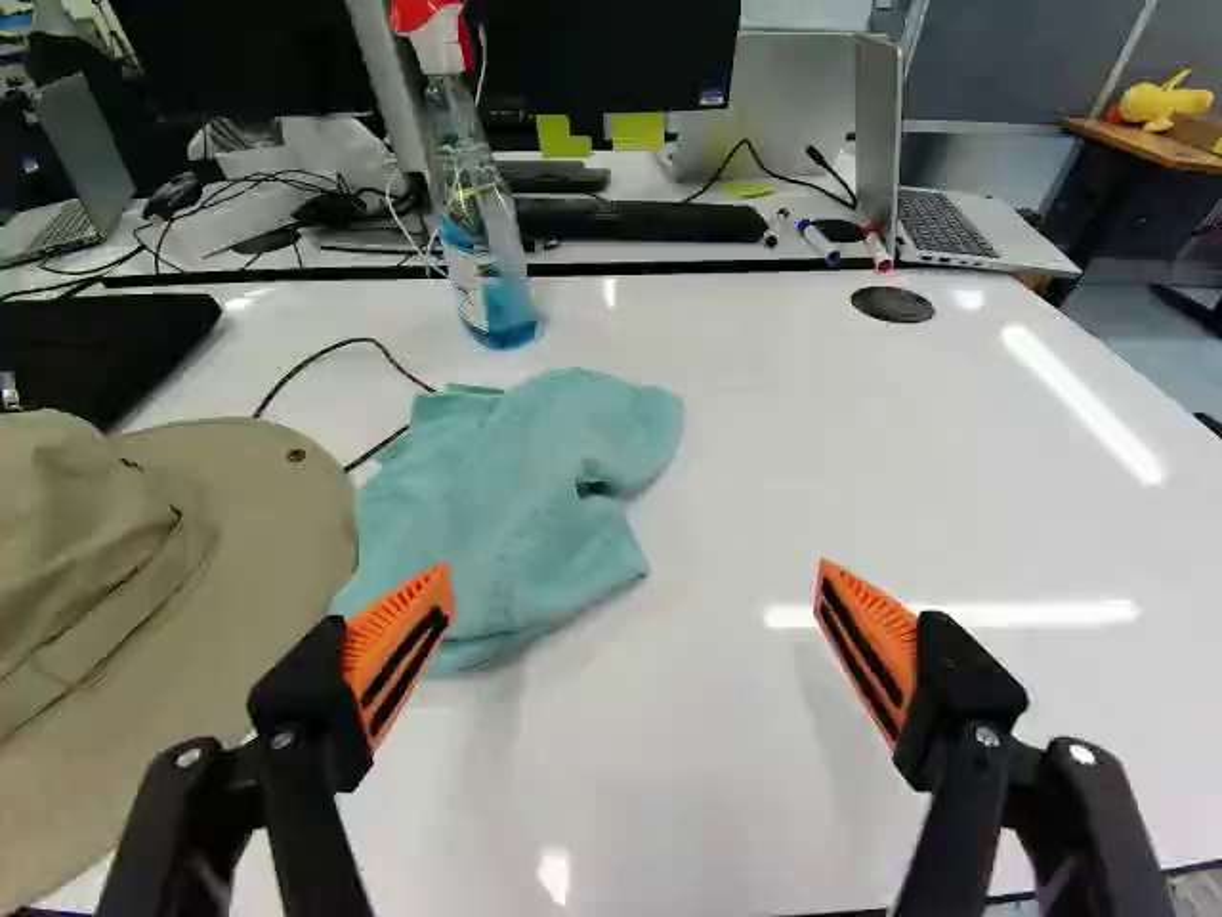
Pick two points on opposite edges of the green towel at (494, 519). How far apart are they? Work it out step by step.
True span ≈ 19.0 cm
Edge pixels: (361, 487), (644, 556)
Span in the image = √((644 − 361)² + (556 − 487)²) = 291 px
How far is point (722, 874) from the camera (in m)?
0.176
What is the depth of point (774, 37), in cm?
64.1
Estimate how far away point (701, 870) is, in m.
0.177
